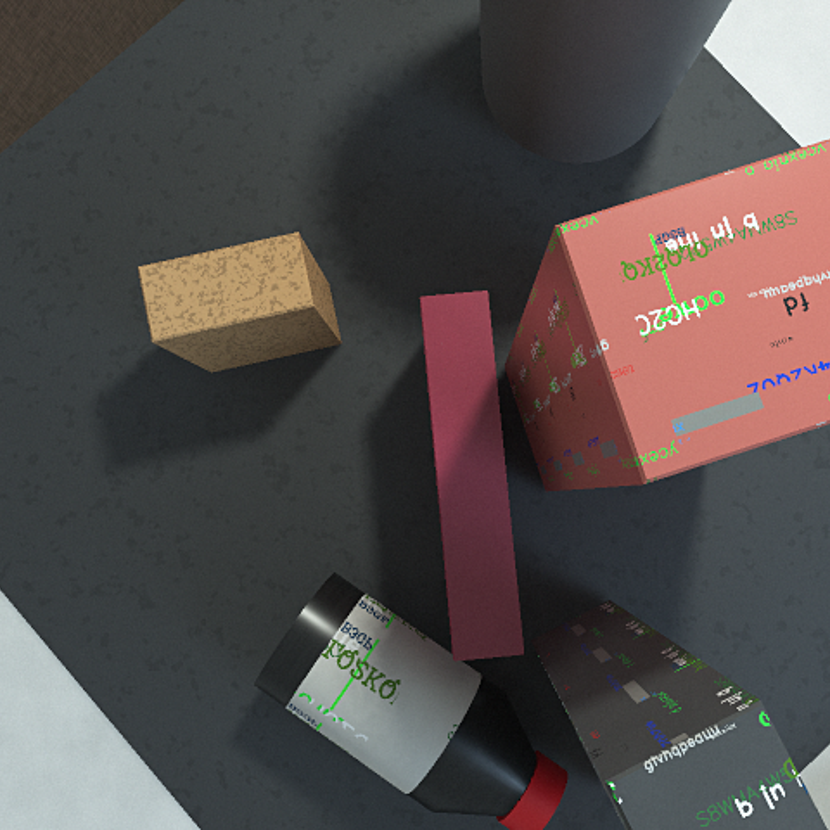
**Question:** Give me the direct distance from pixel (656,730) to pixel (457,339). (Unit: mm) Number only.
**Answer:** 153

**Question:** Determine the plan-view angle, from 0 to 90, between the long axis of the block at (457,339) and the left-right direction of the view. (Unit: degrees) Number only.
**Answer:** 85

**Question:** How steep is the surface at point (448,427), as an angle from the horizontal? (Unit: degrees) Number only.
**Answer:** 0

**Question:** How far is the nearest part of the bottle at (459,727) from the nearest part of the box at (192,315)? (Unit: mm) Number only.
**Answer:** 95

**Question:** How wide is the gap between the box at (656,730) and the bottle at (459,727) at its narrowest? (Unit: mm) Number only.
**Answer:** 10

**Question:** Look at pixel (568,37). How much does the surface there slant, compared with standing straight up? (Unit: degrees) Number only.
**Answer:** 1

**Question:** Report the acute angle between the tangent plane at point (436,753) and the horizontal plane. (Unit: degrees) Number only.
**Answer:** 4

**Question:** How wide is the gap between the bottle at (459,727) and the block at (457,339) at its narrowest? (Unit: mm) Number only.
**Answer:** 6

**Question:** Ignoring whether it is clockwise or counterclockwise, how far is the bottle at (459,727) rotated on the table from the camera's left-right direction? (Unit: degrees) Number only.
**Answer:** 35

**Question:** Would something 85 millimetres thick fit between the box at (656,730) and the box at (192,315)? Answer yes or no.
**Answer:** yes

